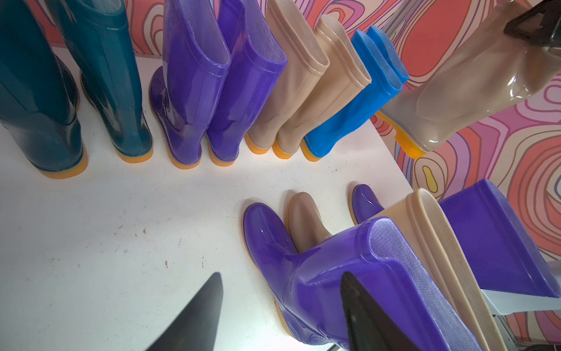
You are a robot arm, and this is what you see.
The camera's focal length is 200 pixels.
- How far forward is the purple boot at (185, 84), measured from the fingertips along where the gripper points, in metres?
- About 0.181 m.
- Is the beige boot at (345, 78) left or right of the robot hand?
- Confirmed: right.
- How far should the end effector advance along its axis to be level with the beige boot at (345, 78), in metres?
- The beige boot at (345, 78) is 0.304 m ahead.
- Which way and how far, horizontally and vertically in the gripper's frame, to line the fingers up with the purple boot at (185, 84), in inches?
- Move the gripper 4.3 in left and 2.8 in up.
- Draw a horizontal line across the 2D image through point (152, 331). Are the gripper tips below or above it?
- In the 2D image, the gripper tips are above point (152, 331).
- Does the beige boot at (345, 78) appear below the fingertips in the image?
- No.
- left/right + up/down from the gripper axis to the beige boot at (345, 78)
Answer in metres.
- The alignment correction needed for the beige boot at (345, 78) in the gripper's frame is 0.110 m right and 0.071 m up.
